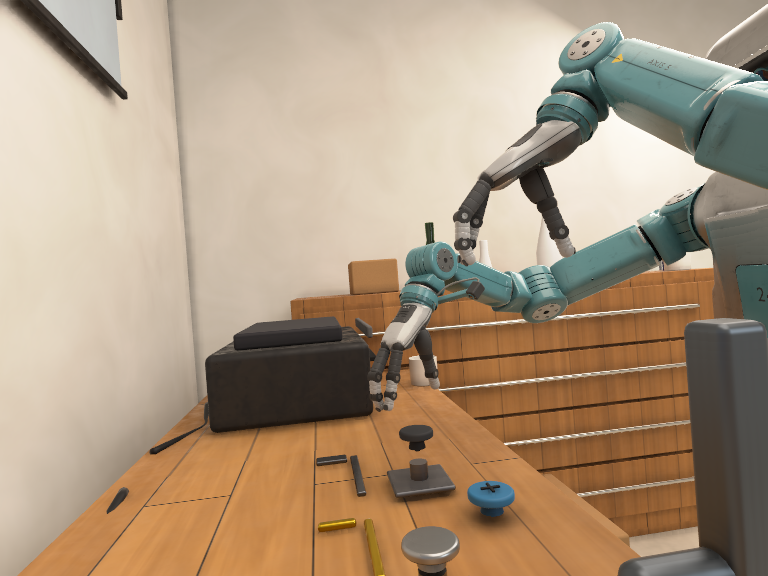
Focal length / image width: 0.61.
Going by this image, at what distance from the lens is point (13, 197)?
943mm

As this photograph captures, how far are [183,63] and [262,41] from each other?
1.225ft

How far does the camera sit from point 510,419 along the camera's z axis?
1.78m

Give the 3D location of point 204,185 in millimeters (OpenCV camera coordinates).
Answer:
(-824, -470, 2197)

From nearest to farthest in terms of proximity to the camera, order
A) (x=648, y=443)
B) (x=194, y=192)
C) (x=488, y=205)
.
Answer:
(x=648, y=443) → (x=194, y=192) → (x=488, y=205)

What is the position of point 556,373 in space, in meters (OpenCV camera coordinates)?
(0.652, 0.323, 1.811)

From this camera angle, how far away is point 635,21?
249.7 cm

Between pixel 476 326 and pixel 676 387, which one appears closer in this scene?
pixel 476 326

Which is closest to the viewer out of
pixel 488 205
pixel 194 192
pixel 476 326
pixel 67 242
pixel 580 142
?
pixel 580 142

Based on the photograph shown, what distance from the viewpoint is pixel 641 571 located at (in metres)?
0.23

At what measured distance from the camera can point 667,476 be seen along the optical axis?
1872 millimetres

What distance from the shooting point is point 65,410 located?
107.3 centimetres

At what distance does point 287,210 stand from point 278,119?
428 millimetres

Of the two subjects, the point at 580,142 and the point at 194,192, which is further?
the point at 194,192

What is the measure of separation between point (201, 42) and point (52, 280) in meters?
1.59

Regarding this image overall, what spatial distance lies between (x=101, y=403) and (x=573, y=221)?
2.18m

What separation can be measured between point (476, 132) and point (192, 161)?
4.467ft

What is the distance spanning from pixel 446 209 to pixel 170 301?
4.316 ft

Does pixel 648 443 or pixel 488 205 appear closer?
pixel 648 443

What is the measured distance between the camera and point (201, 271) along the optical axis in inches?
86.35

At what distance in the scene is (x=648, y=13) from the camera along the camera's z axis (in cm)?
250.8

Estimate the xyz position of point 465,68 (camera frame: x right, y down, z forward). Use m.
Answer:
(0.403, -1.086, 2.370)

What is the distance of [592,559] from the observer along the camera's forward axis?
51.4 centimetres
